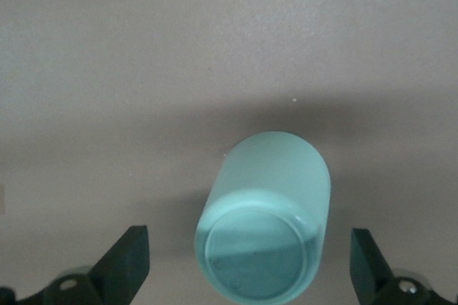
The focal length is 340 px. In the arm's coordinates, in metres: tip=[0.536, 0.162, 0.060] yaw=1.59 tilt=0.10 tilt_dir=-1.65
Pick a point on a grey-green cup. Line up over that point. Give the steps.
Grey-green cup: at (265, 217)
Where the gripper would land: (253, 237)
Offset right in the image ≈ 0.009 m
Offset up in the image ≈ 0.018 m
Image right, in the arm's axes = (cos(yaw), sin(yaw)) = (cos(1.59), sin(1.59)) = (-0.019, 1.000)
Image up, in the arm's axes = (-sin(yaw), cos(yaw)) = (-1.000, -0.019)
Move = offset right × image right + offset up × image up = 0.009 × (-0.019, 1.000) + 0.018 × (-1.000, -0.019) = (-0.018, 0.009) m
New position = tip + move = (0.536, 0.162) + (-0.018, 0.009) = (0.518, 0.171) m
Length of the move = √((-0.018)² + 0.009²) = 0.02012 m
Lined up before the move (within 0.02 m)? 0.02012 ≥ 0.02, so no
